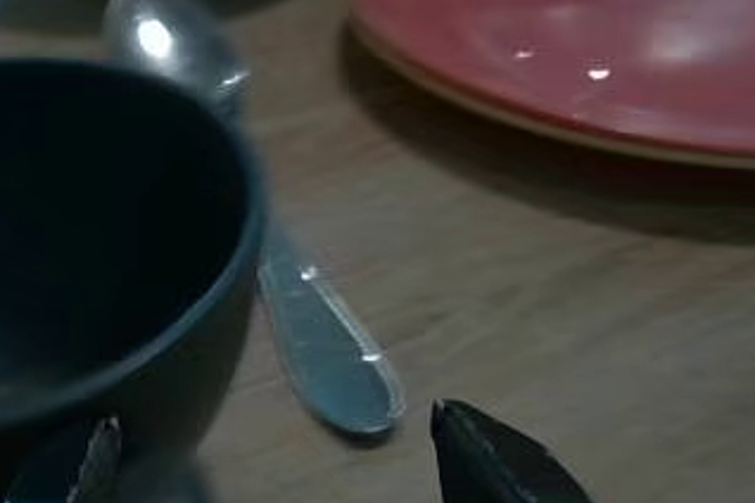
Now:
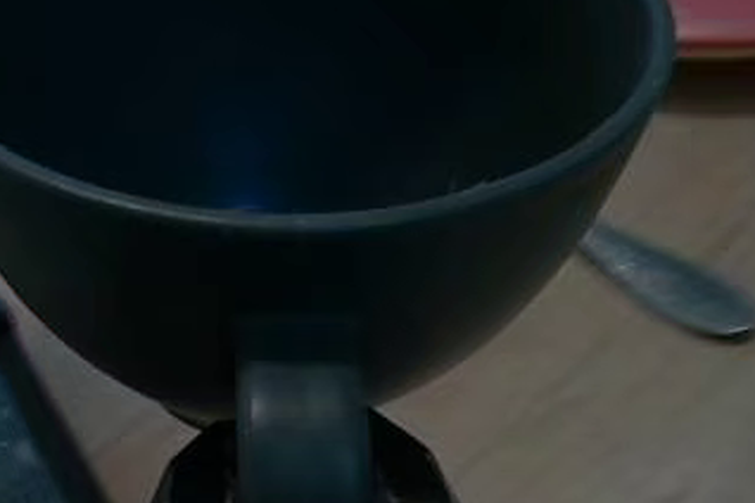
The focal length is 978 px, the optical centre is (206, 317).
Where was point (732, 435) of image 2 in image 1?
out of view
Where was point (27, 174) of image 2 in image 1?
on the gripper
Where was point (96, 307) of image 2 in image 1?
on the gripper
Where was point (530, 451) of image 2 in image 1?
hidden
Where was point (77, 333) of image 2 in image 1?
on the gripper
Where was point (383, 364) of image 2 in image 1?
on the gripper
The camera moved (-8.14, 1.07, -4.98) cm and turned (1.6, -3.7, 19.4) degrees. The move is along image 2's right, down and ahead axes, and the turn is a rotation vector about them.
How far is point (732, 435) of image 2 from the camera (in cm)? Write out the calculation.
Same point in image 1: out of view, so can't triangulate
Estimated depth ≈ 22.3 cm
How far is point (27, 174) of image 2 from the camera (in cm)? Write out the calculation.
Same point in image 1: it moves with the camera, so can't triangulate
Estimated depth ≈ 8.8 cm
